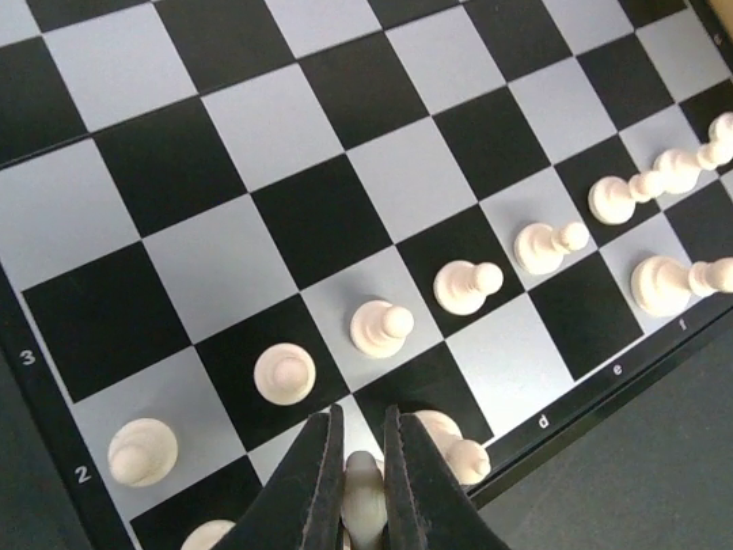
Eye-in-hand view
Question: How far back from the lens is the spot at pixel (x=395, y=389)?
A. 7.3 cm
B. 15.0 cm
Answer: B

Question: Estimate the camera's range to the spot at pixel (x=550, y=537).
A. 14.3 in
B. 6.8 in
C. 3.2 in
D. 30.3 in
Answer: B

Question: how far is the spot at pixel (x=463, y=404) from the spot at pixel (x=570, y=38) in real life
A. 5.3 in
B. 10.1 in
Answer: A

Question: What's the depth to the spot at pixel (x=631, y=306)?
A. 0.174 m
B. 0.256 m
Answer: A

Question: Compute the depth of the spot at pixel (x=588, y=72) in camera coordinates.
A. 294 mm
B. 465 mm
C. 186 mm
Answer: C

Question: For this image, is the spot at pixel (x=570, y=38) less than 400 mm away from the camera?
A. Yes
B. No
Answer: A

